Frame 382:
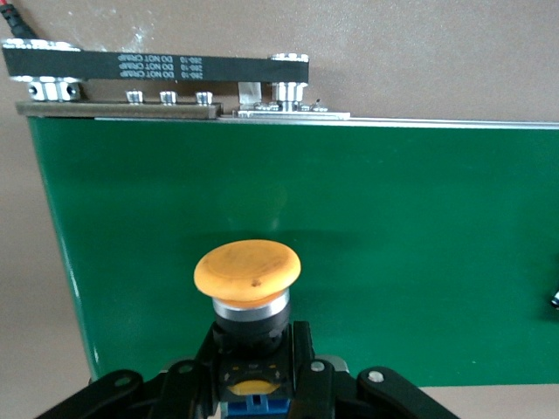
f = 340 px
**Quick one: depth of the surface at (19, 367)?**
Roughly 26.4 cm.

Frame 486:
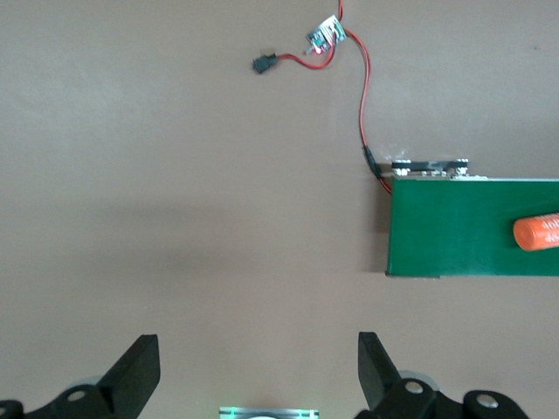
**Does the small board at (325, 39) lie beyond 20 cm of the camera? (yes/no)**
yes

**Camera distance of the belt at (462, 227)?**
Its depth is about 50.1 cm.

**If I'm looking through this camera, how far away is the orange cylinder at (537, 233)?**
About 46.9 cm.

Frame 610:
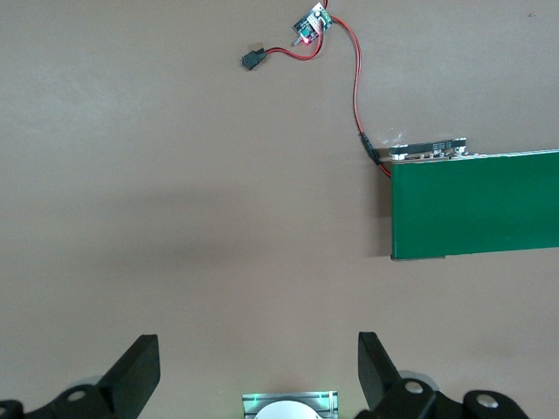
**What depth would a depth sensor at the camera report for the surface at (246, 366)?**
Maybe 67.2 cm.

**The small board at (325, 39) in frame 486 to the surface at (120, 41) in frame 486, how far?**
That's roughly 31.9 cm.

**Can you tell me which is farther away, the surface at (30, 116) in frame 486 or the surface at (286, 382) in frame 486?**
That would be the surface at (286, 382) in frame 486.

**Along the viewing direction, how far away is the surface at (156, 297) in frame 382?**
The camera is 16.7 cm from the surface at (156, 297) in frame 382.

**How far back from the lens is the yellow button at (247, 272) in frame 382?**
Depth: 12.3 cm.

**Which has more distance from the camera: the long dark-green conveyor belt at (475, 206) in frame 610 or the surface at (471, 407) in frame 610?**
The long dark-green conveyor belt at (475, 206) in frame 610, by depth.

